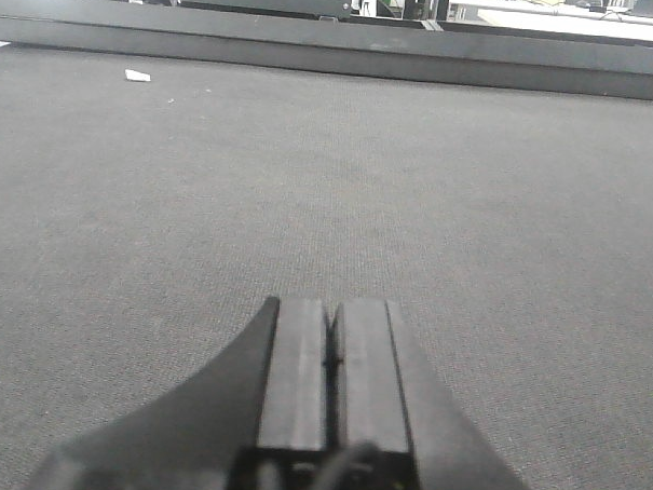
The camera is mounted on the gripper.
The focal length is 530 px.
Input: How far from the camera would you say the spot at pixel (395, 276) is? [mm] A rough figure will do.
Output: 369 millimeters
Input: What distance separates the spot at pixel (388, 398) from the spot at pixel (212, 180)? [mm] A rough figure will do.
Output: 418 millimeters
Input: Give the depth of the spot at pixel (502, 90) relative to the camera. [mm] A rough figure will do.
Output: 906 millimeters
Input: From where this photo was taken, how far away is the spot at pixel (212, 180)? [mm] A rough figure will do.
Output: 479 millimeters
